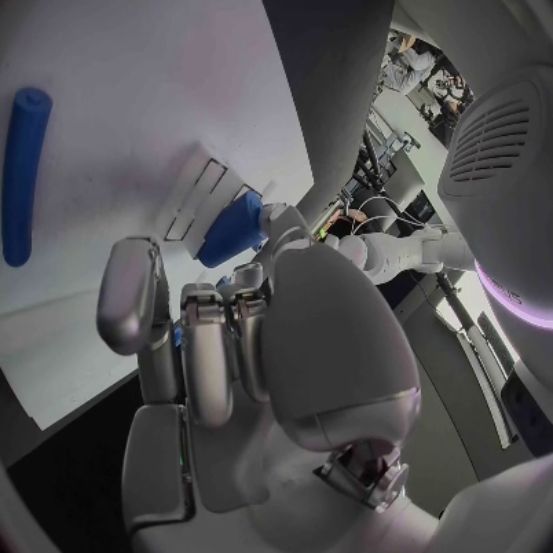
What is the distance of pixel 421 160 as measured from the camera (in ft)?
6.811

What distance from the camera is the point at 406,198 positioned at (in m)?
1.262

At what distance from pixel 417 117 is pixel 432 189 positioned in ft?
3.082

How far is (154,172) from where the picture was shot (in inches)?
3.33

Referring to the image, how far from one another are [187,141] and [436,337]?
2.633 m

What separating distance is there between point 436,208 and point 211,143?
336.7 centimetres

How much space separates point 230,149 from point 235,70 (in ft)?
0.159

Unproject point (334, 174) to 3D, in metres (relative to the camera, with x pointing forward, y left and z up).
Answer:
(0.426, -0.148, 0.208)

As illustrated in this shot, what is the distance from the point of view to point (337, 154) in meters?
0.332

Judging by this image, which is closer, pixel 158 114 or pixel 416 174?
pixel 158 114

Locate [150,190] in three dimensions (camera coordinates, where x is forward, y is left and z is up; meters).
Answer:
(0.090, 0.075, 0.040)

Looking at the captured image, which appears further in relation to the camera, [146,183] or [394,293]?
[394,293]

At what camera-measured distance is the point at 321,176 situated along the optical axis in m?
0.356

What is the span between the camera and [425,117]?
177.9 centimetres

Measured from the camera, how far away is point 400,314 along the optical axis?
2.510 metres

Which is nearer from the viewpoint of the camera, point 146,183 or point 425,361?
point 146,183

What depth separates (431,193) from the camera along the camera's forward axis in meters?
2.141
